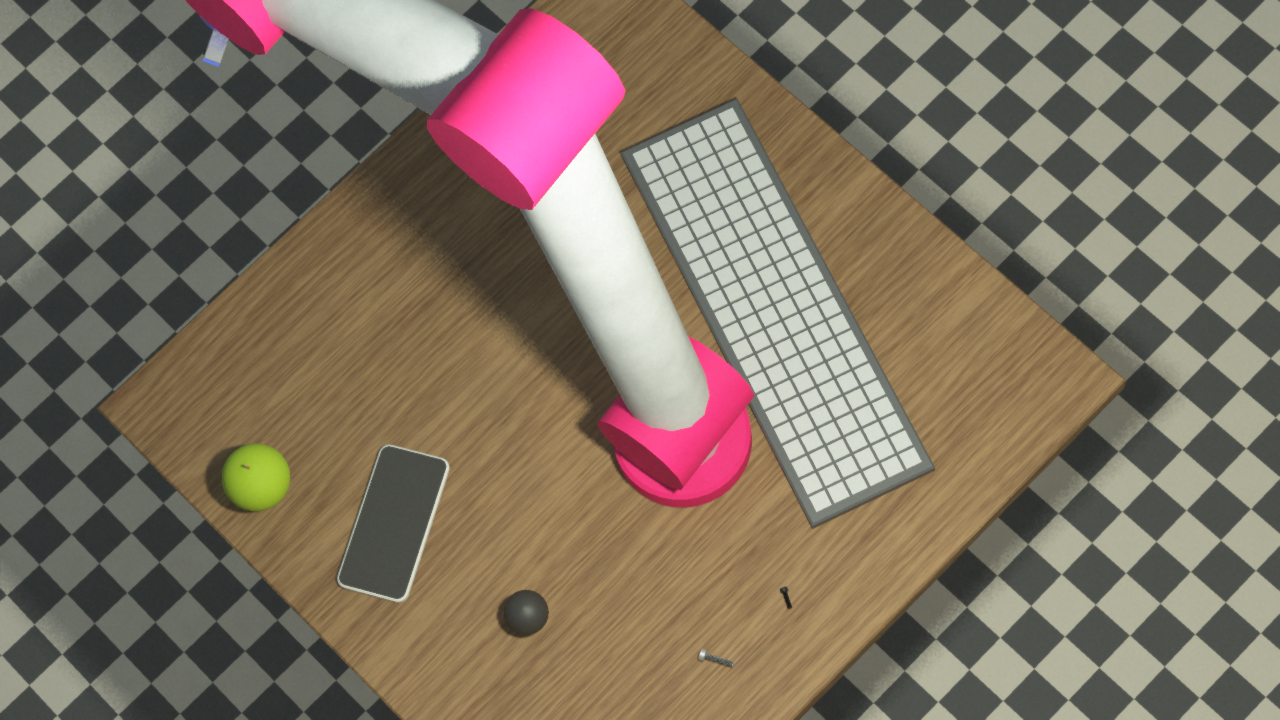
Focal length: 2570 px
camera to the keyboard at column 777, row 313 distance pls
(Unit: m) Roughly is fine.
about 2.5 meters

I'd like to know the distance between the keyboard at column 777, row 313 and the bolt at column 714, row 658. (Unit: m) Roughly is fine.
about 0.3 meters

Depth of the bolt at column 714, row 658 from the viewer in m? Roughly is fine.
about 2.4 meters

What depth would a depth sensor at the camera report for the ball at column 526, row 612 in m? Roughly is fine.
about 2.4 meters

